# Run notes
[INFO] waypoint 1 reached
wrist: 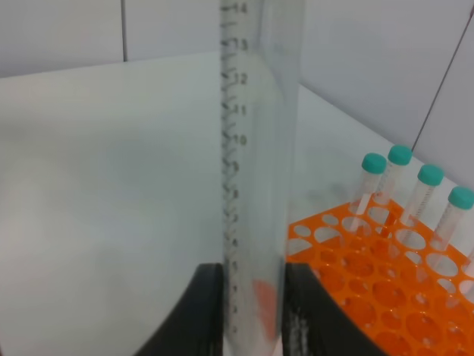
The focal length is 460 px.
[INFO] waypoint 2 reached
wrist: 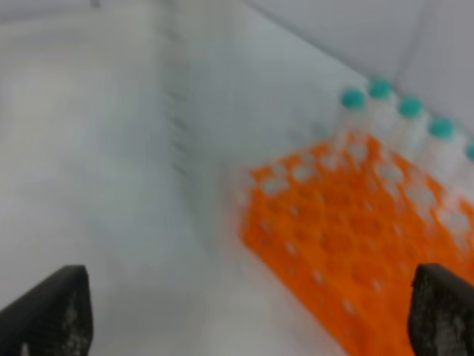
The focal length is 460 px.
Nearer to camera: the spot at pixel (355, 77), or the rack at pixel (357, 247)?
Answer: the rack at pixel (357, 247)
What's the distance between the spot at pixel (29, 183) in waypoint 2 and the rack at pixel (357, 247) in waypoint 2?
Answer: ~0.313 metres
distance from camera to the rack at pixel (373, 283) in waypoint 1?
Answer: ~0.394 metres
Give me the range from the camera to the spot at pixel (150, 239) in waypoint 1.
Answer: ~0.477 metres
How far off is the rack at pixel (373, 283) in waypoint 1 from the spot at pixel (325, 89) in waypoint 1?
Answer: ~0.461 metres
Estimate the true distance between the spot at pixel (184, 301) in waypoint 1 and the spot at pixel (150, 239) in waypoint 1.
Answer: ~0.391 metres
